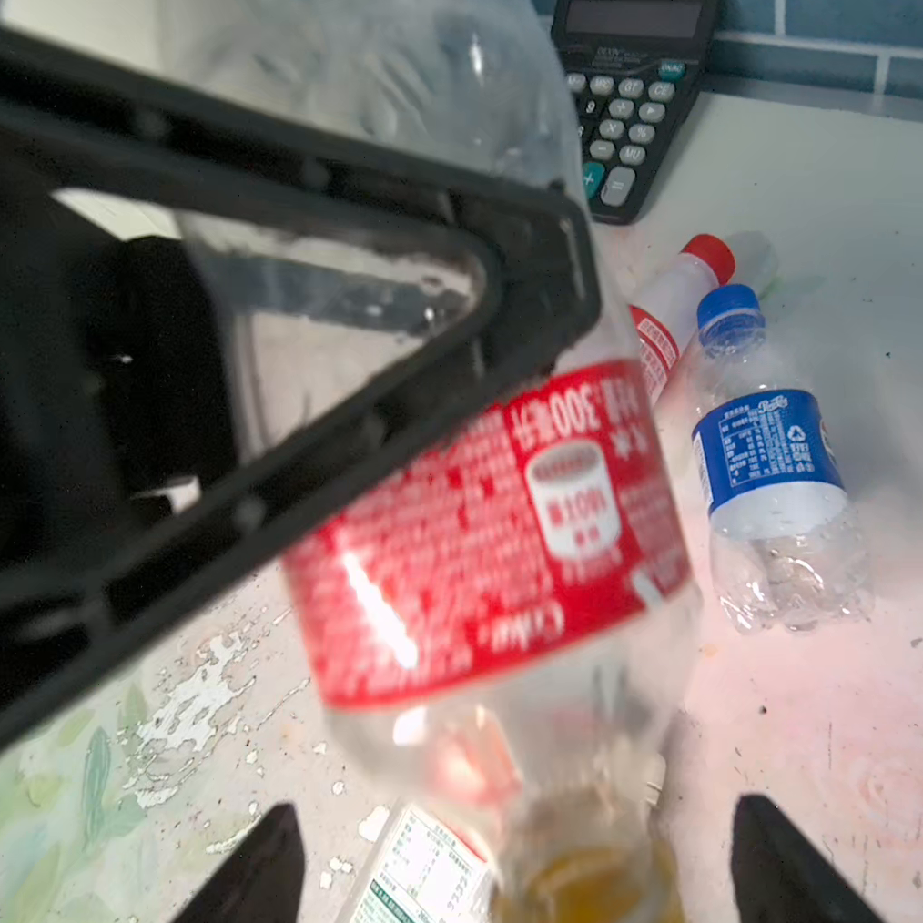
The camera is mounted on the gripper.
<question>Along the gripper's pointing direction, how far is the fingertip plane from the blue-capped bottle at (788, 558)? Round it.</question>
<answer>Approximately 14 centimetres.</answer>
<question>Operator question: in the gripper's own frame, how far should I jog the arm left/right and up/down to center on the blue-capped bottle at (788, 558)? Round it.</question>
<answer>11 centimetres right, 4 centimetres down.</answer>
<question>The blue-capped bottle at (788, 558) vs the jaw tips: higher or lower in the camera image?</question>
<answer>Higher.</answer>
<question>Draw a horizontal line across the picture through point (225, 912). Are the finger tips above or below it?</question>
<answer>Above.</answer>
